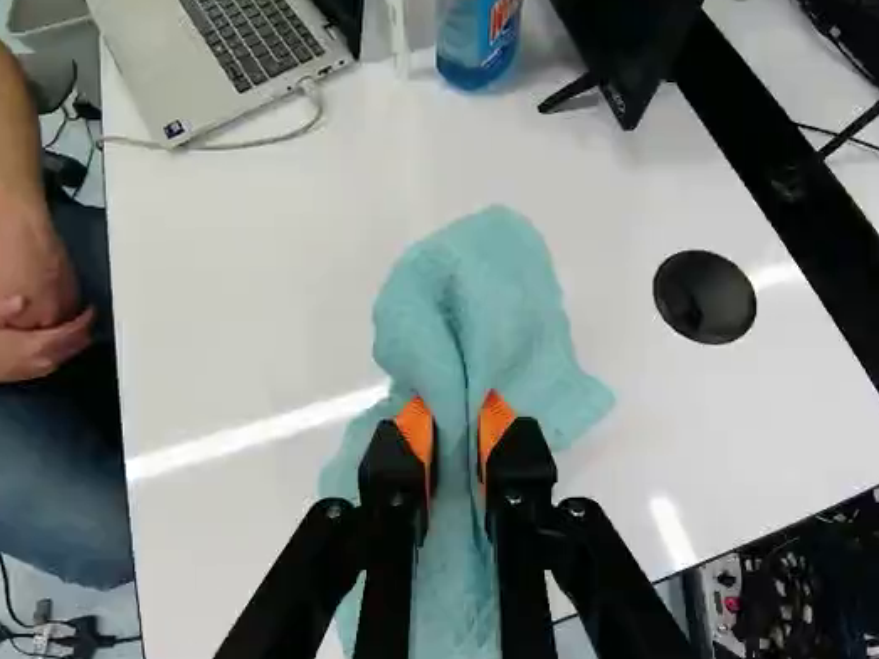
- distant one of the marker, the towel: marker
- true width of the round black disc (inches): 4
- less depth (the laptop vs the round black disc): round black disc
